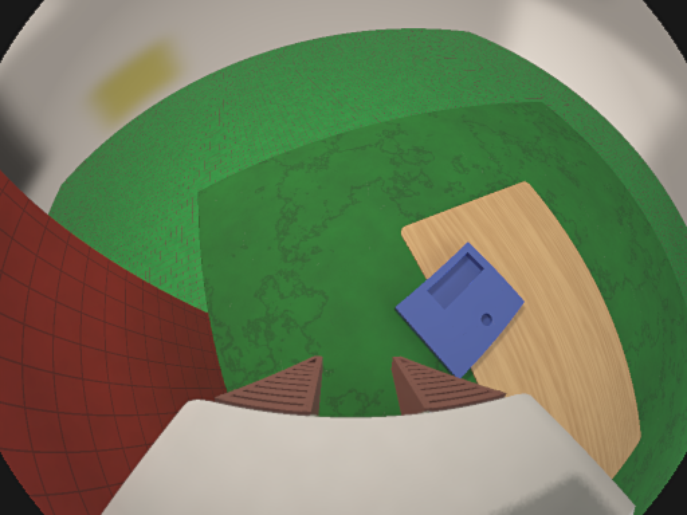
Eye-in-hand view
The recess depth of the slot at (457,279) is 7 mm.
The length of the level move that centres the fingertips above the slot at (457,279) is 119 mm.
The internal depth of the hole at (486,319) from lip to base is 5 mm.
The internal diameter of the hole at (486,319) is 12 mm.
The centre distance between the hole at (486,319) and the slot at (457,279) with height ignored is 48 mm.
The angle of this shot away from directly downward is 26°.
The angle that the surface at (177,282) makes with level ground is 0°.
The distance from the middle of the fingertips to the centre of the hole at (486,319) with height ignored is 122 mm.
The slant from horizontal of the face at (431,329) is 0°.
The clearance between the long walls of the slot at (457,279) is 24 mm.
